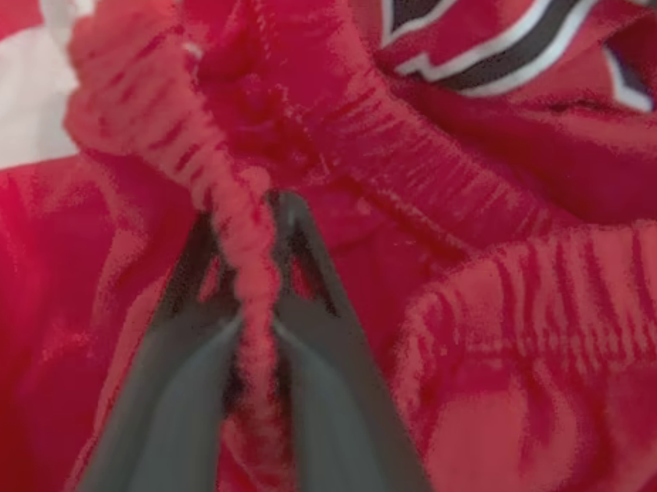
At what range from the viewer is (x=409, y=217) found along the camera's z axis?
5.45 inches

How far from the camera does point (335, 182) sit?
0.453 feet

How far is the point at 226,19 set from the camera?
12.9 centimetres

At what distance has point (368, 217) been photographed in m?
0.14

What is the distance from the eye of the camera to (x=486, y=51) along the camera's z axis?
0.12m

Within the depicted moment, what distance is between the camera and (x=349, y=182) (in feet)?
0.45

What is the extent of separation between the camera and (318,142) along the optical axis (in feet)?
0.44

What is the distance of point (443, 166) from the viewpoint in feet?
0.44
